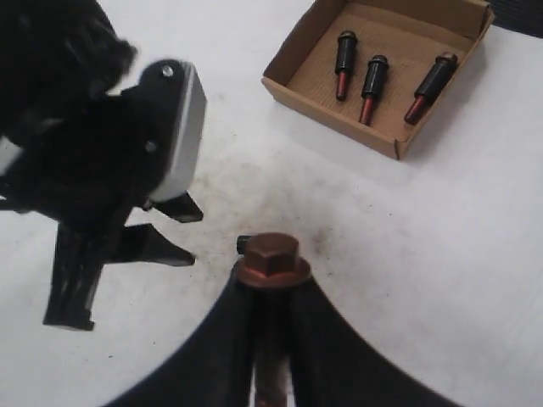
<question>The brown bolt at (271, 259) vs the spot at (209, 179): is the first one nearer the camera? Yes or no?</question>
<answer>Yes</answer>
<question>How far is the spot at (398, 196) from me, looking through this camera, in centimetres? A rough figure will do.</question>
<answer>Around 37 centimetres.</answer>
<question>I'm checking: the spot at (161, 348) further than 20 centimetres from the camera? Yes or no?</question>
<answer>Yes</answer>
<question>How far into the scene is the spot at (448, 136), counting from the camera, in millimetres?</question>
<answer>It's 376 millimetres away.</answer>
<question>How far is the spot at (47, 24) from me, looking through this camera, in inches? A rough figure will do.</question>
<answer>The camera is 7 inches from the spot at (47, 24).</answer>
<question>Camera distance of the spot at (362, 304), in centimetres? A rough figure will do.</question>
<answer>Roughly 35 centimetres from the viewpoint.</answer>
